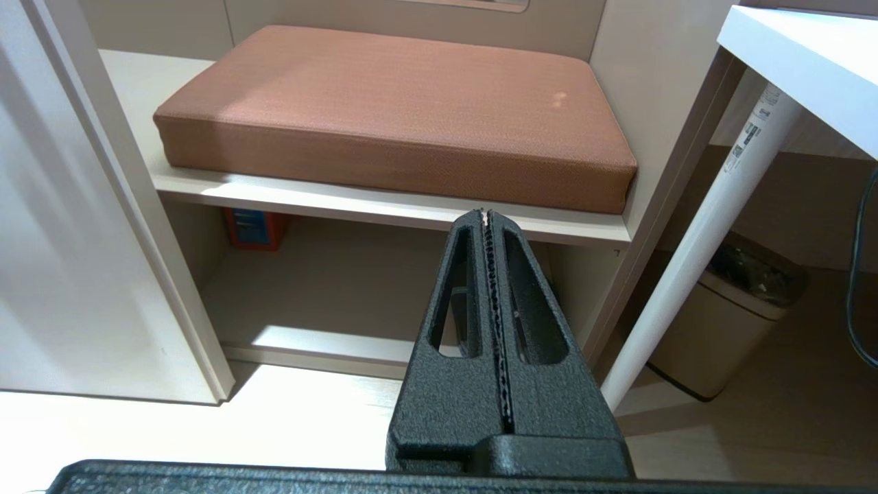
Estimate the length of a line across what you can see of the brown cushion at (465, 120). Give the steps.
Real size ≈ 67.1 cm
Edge pixels: (178, 90), (625, 138)
Size in the image = √((625 - 178)² + (138 - 90)²) = 450 px
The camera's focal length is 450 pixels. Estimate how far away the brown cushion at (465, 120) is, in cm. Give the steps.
Depth = focal length × real size / size in the image = 450 × 67.1 / 450 = 67.1 cm
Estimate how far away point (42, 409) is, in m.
0.802
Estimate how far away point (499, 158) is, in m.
0.613
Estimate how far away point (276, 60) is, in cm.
76.4
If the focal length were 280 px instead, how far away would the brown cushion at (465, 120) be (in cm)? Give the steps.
Depth = focal length × real size / size in the image = 280 × 67.1 / 450 = 41.8 cm
